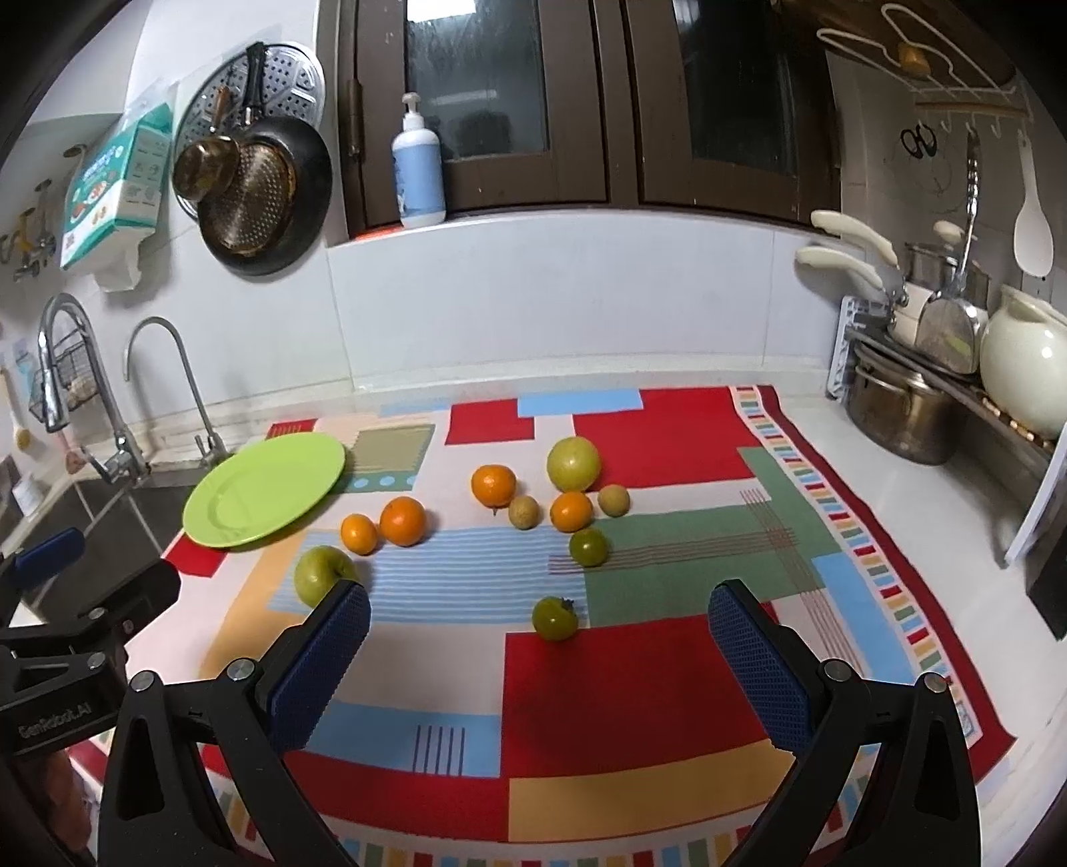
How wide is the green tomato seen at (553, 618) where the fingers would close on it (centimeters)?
2.9 centimeters

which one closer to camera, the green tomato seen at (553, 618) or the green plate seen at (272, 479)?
the green tomato

